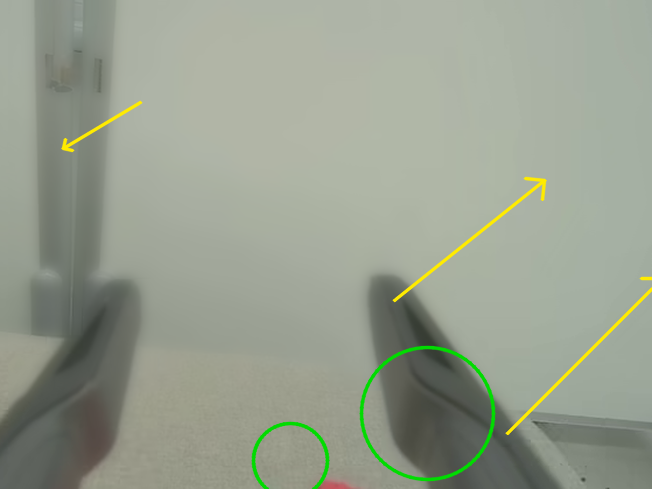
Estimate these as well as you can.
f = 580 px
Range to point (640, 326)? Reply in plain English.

80.2 cm, roughly.

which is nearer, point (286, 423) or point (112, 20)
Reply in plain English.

Point (286, 423), I think.

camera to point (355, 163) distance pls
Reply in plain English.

Estimated at 60.3 cm.

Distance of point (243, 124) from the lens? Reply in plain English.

Approximately 56.3 cm.

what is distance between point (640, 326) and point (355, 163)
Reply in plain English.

It comes to 46.2 cm.

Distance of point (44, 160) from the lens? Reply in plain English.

Estimated at 54.3 cm.

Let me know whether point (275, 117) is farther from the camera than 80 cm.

no

